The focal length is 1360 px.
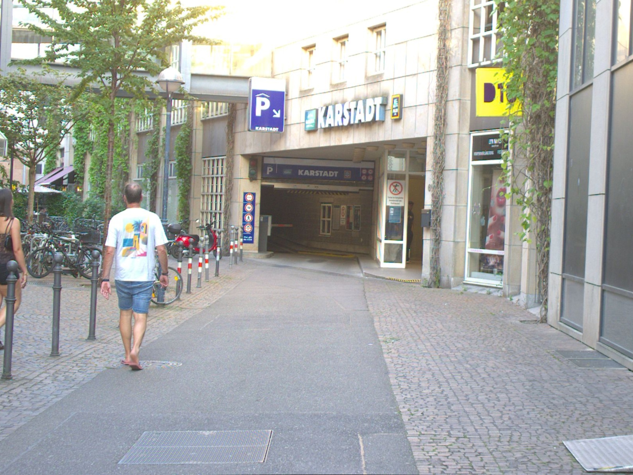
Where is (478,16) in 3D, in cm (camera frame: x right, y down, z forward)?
(337, -459, 2829)

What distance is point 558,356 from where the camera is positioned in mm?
14565

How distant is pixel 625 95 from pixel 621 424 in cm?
578

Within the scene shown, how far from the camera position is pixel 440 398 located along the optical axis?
36.8 feet

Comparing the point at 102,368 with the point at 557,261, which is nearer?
the point at 102,368

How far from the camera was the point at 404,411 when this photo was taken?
34.4ft

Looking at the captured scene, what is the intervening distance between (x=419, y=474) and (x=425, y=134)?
22801 mm

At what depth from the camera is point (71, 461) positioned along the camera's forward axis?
8.41m

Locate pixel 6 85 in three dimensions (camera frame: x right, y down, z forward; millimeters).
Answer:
(-7873, -3840, 34421)

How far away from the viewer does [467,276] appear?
28383 millimetres

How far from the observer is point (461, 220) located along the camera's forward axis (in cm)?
2856

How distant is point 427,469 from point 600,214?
819 centimetres

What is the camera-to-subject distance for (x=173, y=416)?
1019cm

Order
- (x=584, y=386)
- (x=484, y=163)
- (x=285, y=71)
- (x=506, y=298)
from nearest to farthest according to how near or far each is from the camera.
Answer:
(x=584, y=386) → (x=506, y=298) → (x=484, y=163) → (x=285, y=71)

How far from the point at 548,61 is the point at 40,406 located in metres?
10.9

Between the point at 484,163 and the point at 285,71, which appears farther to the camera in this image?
the point at 285,71

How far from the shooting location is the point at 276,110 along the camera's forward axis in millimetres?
38313

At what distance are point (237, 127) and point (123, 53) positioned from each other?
19245 mm

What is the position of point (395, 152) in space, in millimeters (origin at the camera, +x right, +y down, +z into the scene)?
(2155, -2322, 37268)

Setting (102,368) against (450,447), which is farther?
(102,368)

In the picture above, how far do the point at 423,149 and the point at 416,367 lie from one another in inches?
864

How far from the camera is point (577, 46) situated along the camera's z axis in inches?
726

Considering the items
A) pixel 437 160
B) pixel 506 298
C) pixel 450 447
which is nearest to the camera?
pixel 450 447
